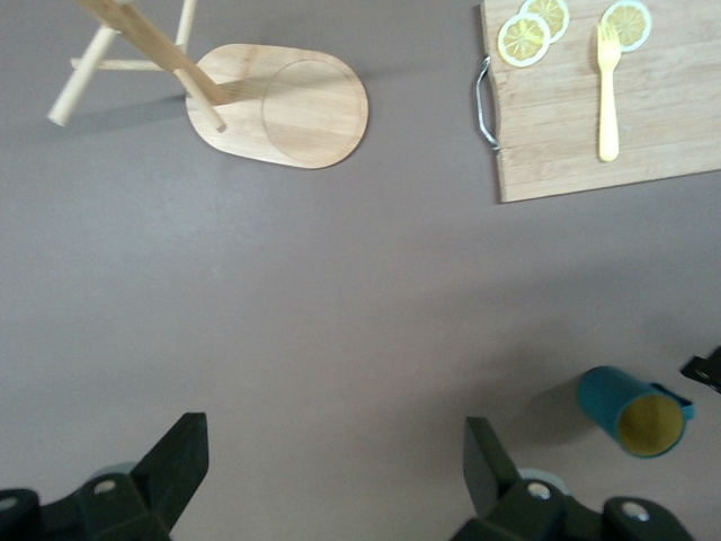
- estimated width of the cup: 0.079 m.
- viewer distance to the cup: 0.534 m.
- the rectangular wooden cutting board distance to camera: 0.524 m.
